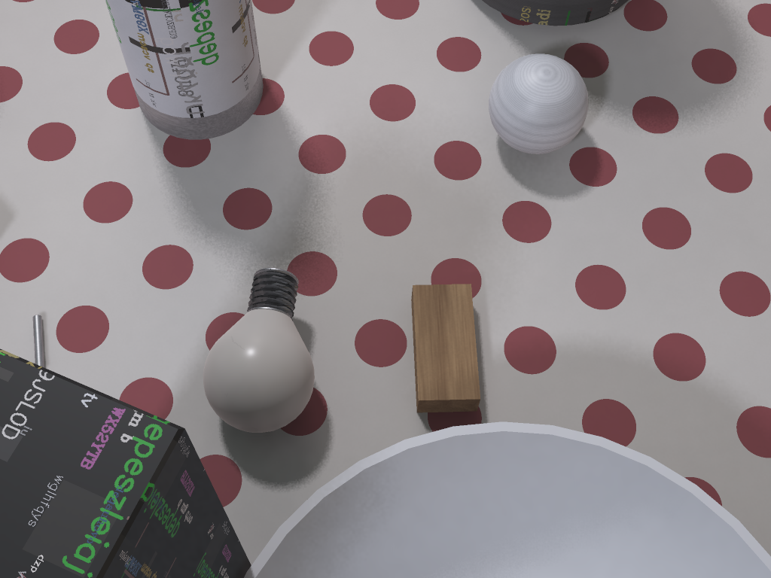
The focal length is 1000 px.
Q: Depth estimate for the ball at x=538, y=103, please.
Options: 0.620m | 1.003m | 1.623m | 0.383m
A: 0.383m
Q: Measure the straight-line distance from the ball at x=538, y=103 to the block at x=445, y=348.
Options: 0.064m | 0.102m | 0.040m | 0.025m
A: 0.102m
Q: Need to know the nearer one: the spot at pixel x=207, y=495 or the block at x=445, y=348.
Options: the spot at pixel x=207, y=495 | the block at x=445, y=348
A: the spot at pixel x=207, y=495
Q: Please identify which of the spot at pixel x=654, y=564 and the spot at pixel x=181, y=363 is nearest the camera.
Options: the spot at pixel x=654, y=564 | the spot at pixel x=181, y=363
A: the spot at pixel x=654, y=564
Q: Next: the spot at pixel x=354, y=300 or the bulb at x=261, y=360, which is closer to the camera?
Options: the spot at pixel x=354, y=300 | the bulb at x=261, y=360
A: the bulb at x=261, y=360
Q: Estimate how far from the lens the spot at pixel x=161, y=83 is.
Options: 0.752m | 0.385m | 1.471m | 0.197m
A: 0.385m
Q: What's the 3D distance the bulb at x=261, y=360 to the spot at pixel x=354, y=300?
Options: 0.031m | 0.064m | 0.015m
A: 0.064m
